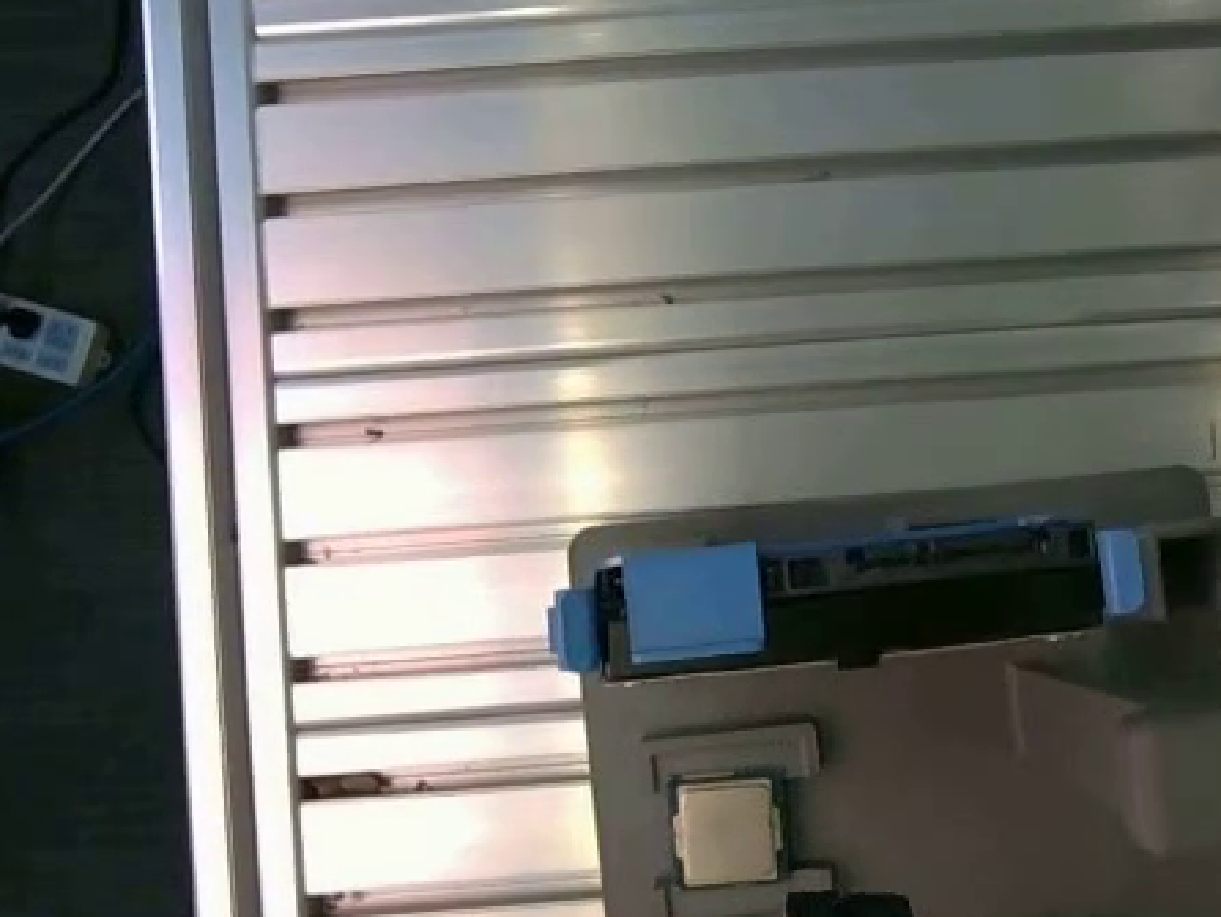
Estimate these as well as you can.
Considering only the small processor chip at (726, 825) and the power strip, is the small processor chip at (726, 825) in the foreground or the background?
the foreground
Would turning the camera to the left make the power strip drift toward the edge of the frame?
no
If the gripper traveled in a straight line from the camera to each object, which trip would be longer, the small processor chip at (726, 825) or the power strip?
the power strip
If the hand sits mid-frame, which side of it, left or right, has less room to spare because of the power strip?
left
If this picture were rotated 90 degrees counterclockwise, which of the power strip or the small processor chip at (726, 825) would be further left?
the power strip
